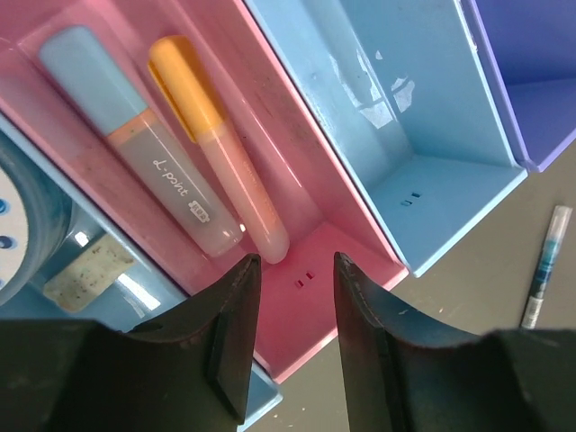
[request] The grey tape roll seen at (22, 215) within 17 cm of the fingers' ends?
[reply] yes
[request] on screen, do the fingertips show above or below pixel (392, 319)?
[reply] above
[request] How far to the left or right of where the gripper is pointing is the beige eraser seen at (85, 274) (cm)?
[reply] 9.9 cm left
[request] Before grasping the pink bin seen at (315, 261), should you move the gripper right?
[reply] yes
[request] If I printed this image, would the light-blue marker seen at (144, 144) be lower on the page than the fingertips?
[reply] no
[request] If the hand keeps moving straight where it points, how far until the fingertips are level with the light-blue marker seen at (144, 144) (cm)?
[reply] ~4.2 cm
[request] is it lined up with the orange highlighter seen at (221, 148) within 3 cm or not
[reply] no
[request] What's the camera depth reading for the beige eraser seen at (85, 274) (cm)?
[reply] ~16.5 cm
